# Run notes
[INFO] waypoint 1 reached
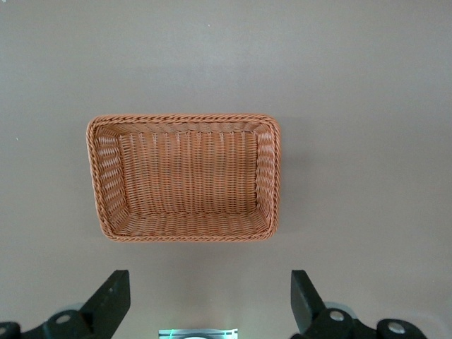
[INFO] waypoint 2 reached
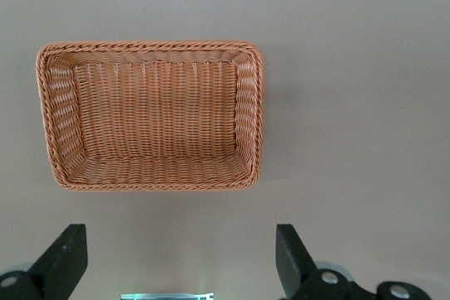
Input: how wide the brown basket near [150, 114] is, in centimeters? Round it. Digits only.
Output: 24
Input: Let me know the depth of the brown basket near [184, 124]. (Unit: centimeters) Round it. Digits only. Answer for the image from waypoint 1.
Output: 50
